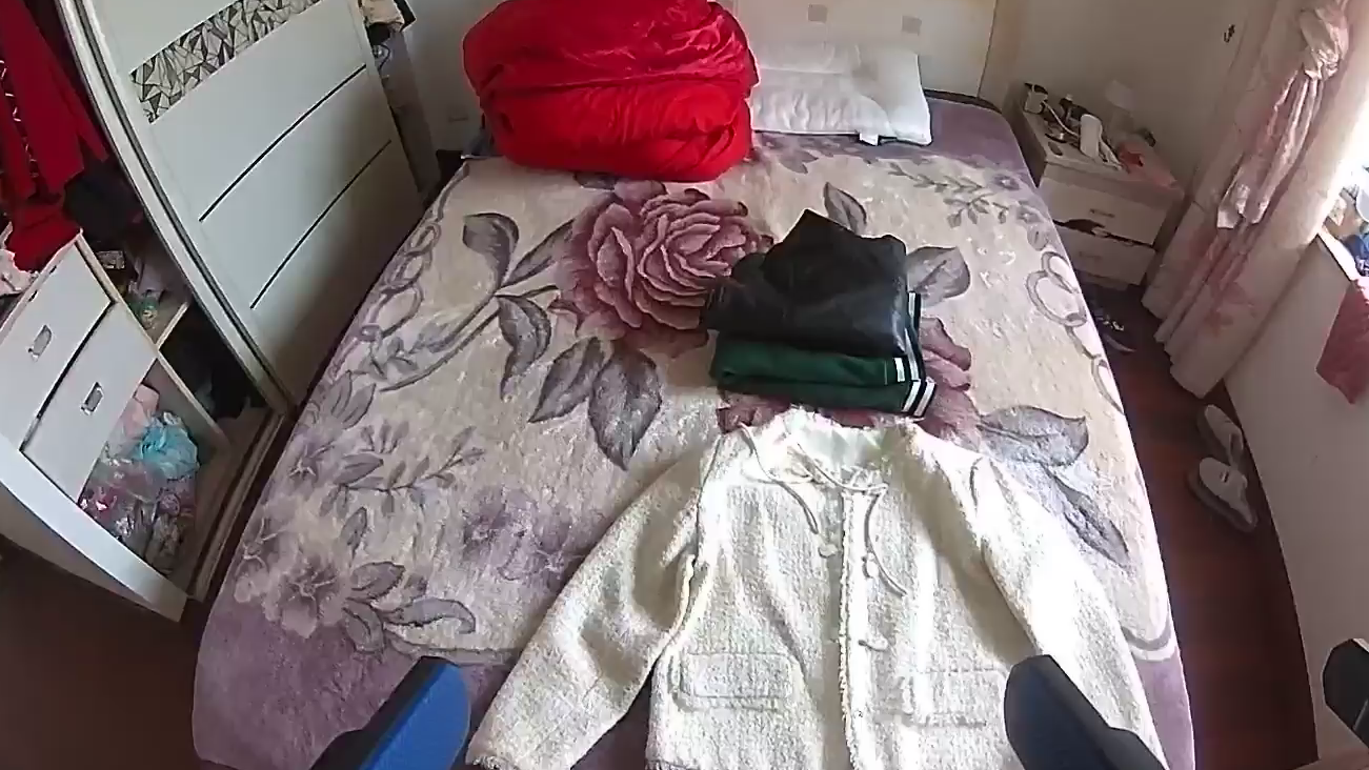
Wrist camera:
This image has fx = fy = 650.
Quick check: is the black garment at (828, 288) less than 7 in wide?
No
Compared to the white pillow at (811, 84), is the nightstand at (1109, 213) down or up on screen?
Down
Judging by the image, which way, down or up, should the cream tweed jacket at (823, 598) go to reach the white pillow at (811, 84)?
Up
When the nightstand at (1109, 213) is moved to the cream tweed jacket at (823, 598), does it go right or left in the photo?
Left
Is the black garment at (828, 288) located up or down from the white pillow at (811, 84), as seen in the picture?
Down
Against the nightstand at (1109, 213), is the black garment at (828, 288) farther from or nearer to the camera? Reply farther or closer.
Closer
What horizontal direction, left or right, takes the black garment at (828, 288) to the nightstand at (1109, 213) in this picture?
Right
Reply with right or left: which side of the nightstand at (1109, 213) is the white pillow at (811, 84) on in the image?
Left
